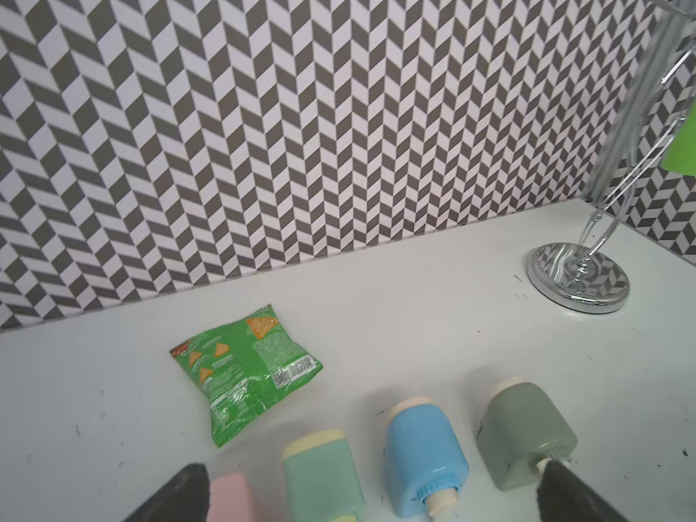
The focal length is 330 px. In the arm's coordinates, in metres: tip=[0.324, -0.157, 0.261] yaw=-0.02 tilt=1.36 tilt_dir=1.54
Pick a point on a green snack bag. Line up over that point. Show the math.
Green snack bag: pixel (244, 372)
Spot straight below the gripper: below the image
Offset right in the image ≈ -0.116 m
Offset up in the image ≈ 0.182 m
Image right, in the arm's axes = (cos(yaw), sin(yaw)) = (cos(-0.02), sin(-0.02)) = (1.000, -0.020)
Image up, in the arm's axes = (-sin(yaw), cos(yaw)) = (0.020, 1.000)
Move = offset right × image right + offset up × image up = -0.116 × (1.000, -0.020) + 0.182 × (0.020, 1.000) = (-0.112, 0.184) m
Goal = tip + move = (0.324, -0.157) + (-0.112, 0.184) = (0.212, 0.027) m
Distance to move = √((-0.112)² + 0.184²) = 0.215 m
Lined up before the move (within 0.02 m)? 0.215 ≥ 0.02, so no
